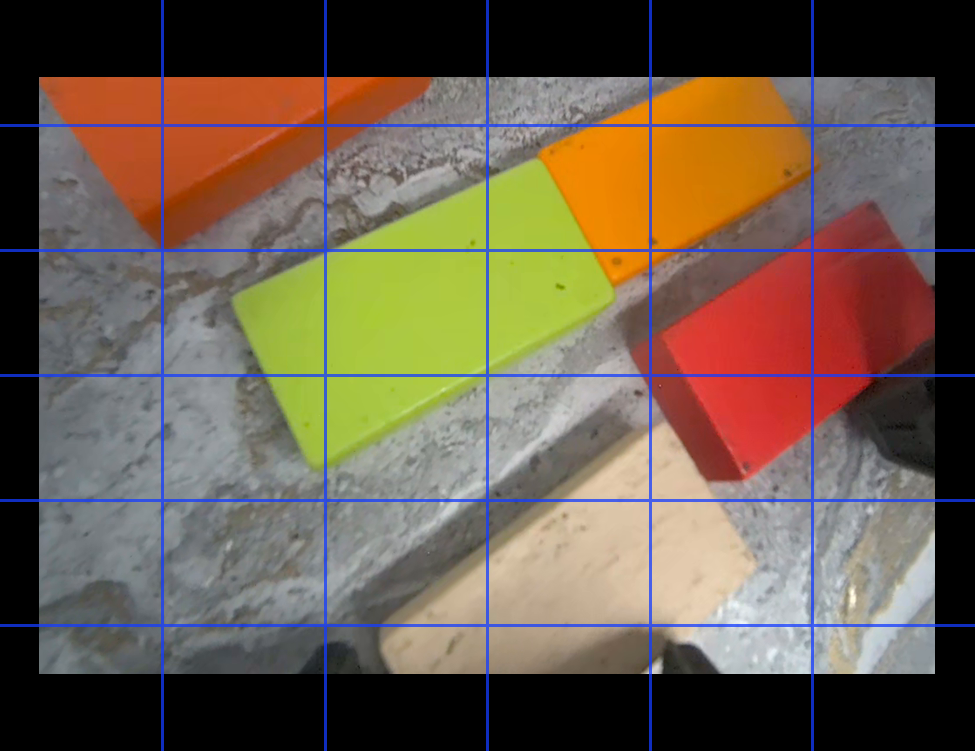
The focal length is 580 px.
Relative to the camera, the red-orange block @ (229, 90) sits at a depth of 0.096m.
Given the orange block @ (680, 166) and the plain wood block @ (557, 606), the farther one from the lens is the orange block.
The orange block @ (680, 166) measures 0.027m across.
